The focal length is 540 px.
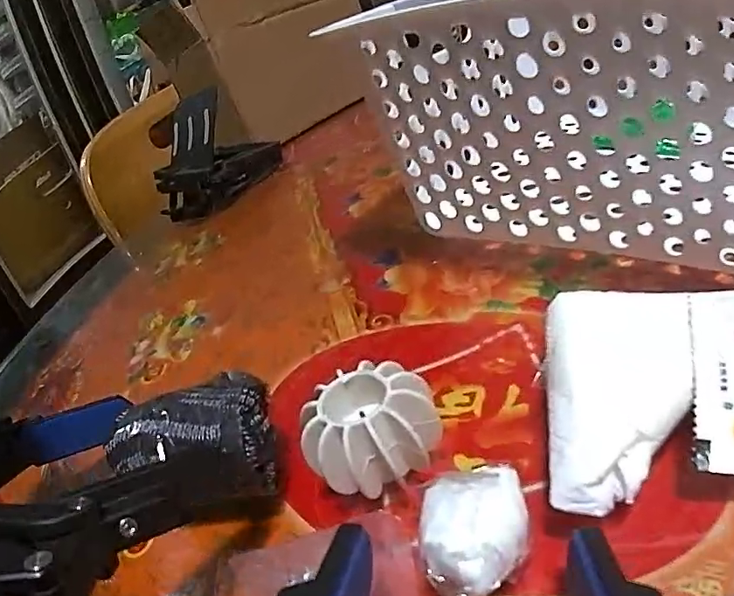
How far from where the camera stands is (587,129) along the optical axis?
0.561 feet

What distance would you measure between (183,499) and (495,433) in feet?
0.335

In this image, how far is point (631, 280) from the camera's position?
8.25 inches

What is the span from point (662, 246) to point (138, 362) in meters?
0.282

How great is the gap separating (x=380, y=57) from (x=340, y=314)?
0.397 feet

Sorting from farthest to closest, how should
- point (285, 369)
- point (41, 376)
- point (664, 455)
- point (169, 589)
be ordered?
point (41, 376) → point (285, 369) → point (169, 589) → point (664, 455)

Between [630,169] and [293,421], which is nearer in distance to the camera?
[630,169]

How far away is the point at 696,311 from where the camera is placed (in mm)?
147

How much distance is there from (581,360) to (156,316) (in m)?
0.278

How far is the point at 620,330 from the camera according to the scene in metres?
0.150

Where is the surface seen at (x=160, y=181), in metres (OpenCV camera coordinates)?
(-0.194, -0.113, 0.468)

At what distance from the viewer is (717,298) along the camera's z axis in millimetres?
149

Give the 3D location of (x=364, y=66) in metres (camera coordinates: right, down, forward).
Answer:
(-0.004, -0.098, 0.214)

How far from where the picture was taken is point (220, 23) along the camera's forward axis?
466 millimetres

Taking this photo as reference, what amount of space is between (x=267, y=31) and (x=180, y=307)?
32.7 cm

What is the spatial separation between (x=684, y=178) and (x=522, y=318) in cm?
8.7

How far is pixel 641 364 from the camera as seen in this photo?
13.9cm

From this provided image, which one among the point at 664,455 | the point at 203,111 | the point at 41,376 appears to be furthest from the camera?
the point at 203,111

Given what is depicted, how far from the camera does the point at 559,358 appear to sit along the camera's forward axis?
15.0cm

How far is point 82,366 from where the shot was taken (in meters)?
0.330

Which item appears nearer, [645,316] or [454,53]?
[645,316]

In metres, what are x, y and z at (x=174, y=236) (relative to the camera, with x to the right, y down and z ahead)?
(-0.171, -0.059, 0.455)

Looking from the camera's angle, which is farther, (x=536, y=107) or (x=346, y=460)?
(x=536, y=107)
